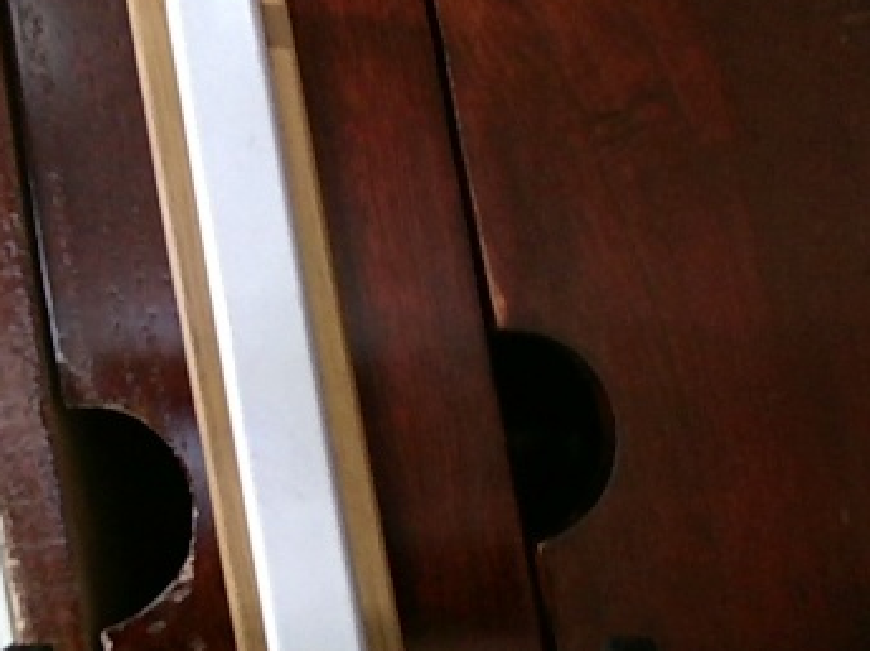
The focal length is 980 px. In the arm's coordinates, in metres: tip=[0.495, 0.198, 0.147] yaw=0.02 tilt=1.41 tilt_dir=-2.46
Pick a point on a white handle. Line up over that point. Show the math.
White handle: at (266, 412)
Going straight down, the gripper lands at: (377, 600)
Offset right in the picture: about -0.016 m
Offset up in the picture: about 0.035 m
Picture right, in the arm's axes = (cos(yaw), sin(yaw)) = (cos(0.02), sin(0.02)) = (1.000, 0.020)
Picture up, in the arm's axes = (-sin(yaw), cos(yaw)) = (-0.020, 1.000)
Move = offset right * picture right + offset up * picture up = -0.016 * (1.000, 0.020) + 0.035 * (-0.020, 1.000) = (-0.017, 0.035) m
Target = tip + move = (0.495, 0.198) + (-0.017, 0.035) = (0.478, 0.233) m
Distance to move = sqrt((-0.017)^2 + 0.035^2) = 0.039 m
Lined up before moving (within 0.02 m)? 0.039 >= 0.02, so no
